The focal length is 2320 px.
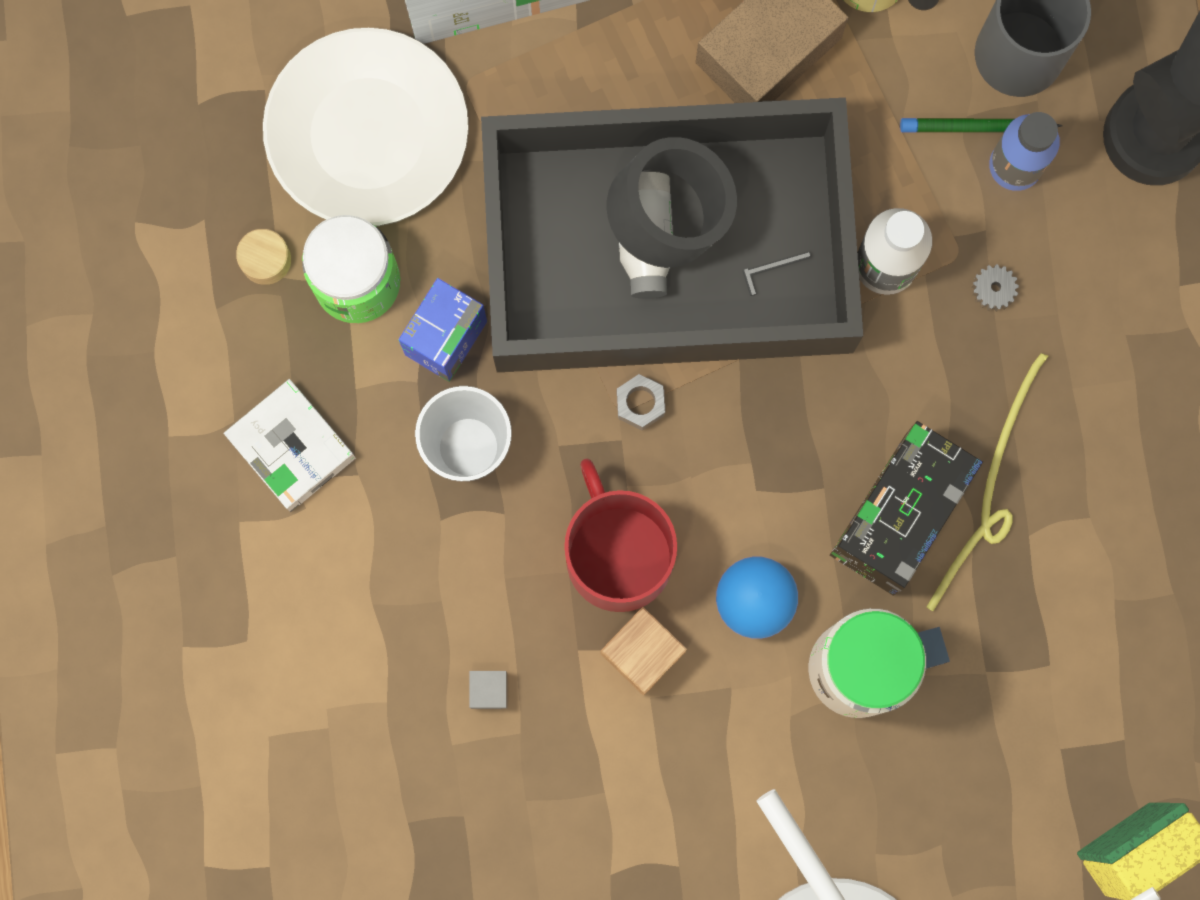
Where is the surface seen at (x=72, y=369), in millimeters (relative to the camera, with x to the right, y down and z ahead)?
(-443, -68, 1949)

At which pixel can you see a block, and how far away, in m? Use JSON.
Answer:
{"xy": [488, 689], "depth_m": 1.881}

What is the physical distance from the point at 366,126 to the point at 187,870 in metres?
0.64

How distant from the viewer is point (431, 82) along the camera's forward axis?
197.1 cm

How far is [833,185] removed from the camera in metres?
1.92

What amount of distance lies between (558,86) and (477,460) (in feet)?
1.08

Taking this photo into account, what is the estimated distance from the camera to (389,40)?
6.460 feet

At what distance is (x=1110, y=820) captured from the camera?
1895mm

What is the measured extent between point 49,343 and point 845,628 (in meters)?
0.71

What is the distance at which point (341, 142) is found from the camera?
197.4cm

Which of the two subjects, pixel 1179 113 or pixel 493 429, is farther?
pixel 493 429

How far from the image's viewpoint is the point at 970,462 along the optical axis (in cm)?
186.3

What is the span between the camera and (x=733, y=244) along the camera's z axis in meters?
1.96

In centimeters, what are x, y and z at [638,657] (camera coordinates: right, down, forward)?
(3.1, 16.7, 186.5)

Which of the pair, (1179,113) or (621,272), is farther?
(621,272)

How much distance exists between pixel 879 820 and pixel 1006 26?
2.242 ft

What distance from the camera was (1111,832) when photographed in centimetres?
144.9

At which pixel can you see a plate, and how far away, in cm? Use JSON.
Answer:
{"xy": [365, 126], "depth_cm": 197.6}
